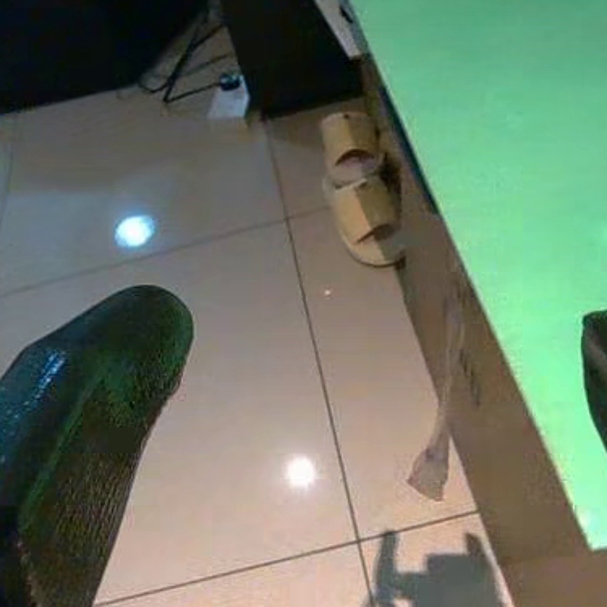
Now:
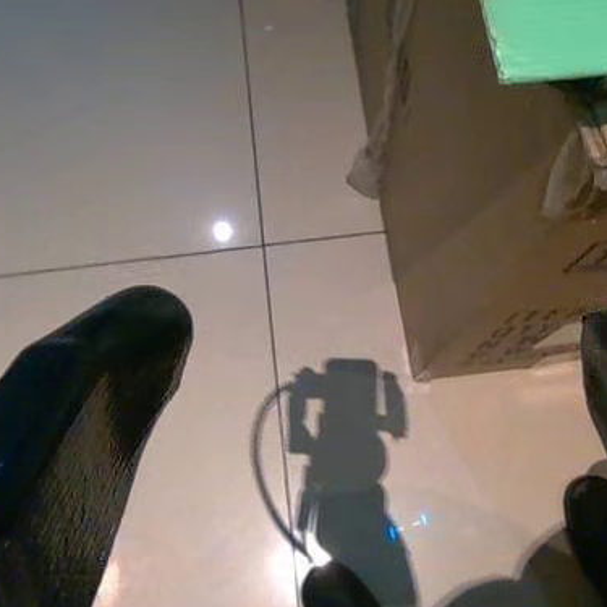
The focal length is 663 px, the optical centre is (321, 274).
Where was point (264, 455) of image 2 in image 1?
out of view
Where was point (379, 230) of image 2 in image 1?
[472, 509]
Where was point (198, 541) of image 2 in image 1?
out of view
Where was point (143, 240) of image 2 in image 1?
[233, 550]
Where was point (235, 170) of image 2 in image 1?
[316, 466]
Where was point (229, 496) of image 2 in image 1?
out of view
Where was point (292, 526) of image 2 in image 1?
out of view
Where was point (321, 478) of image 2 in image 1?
out of view
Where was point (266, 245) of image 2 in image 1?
[354, 543]
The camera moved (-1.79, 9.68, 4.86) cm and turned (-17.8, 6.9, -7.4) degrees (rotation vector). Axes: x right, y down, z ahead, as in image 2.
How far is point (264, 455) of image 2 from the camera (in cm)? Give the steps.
Match in image 1: out of view, so can't triangulate
Estimated depth ~ 72.2 cm
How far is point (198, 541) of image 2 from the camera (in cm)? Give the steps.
Match in image 1: out of view, so can't triangulate
Estimated depth ~ 69.2 cm
